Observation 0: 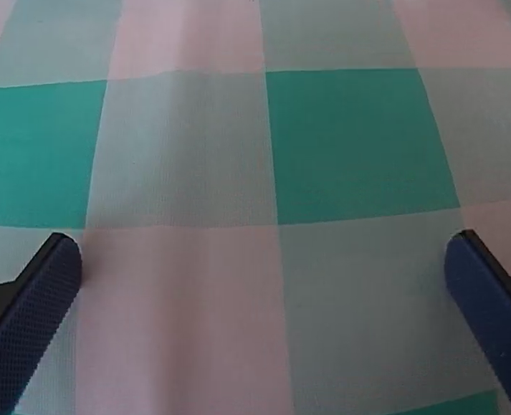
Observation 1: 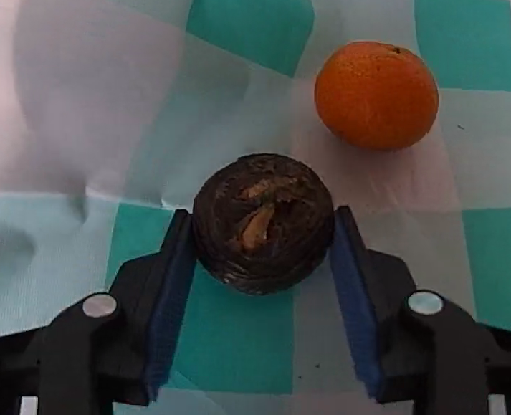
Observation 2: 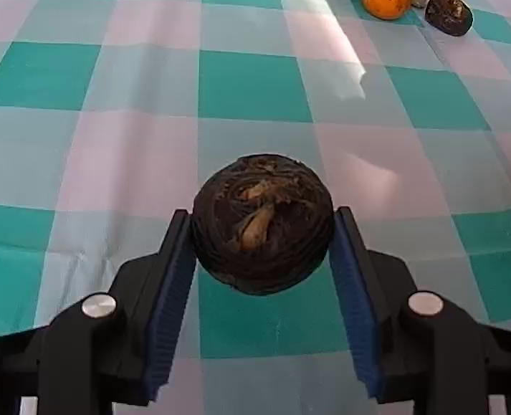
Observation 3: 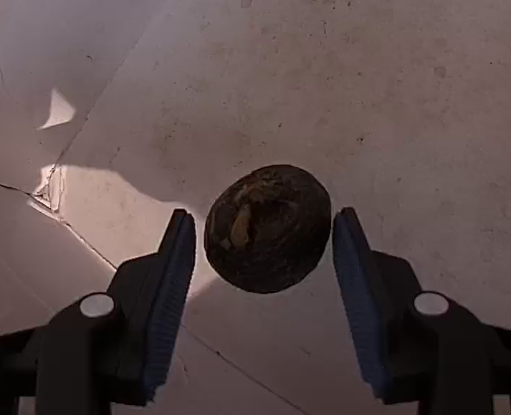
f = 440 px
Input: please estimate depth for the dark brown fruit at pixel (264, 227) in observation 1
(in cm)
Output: Around 11.2 cm
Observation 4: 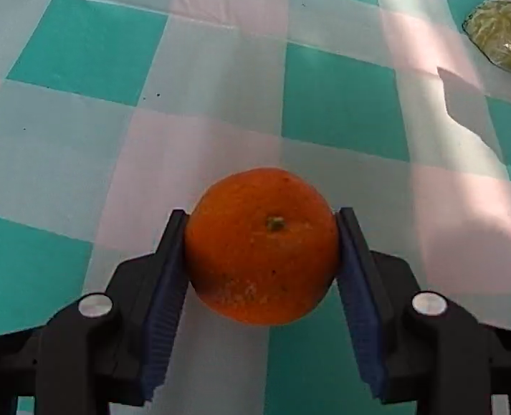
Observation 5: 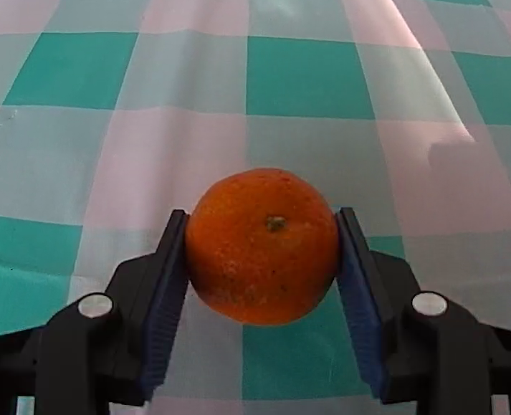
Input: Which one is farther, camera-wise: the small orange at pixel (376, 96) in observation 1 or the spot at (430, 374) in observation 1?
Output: The small orange at pixel (376, 96) in observation 1
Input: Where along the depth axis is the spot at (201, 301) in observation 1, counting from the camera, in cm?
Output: Around 13.0 cm
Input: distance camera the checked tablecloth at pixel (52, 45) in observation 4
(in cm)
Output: Around 16.2 cm
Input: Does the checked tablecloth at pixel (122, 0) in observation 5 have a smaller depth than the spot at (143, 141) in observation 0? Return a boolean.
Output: False
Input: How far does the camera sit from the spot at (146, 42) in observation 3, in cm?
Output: Around 20.1 cm
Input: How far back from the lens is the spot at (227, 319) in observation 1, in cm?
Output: Around 12.7 cm
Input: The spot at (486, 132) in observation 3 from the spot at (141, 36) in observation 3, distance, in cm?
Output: Around 16.6 cm
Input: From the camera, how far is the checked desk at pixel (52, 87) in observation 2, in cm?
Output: Around 20.0 cm
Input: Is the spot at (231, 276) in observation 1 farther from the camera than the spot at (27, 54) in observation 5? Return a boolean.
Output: False
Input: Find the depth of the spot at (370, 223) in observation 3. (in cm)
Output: Around 16.4 cm
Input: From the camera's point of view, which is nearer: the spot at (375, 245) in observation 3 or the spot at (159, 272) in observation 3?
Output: The spot at (159, 272) in observation 3
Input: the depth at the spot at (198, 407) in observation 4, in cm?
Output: Around 11.5 cm
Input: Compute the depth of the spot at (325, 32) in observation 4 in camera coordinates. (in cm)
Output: Around 20.6 cm
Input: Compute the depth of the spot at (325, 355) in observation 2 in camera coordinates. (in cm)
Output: Around 14.7 cm
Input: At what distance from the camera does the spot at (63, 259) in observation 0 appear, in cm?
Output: Around 10.5 cm
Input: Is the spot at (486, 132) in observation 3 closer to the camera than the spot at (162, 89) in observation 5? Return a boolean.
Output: True
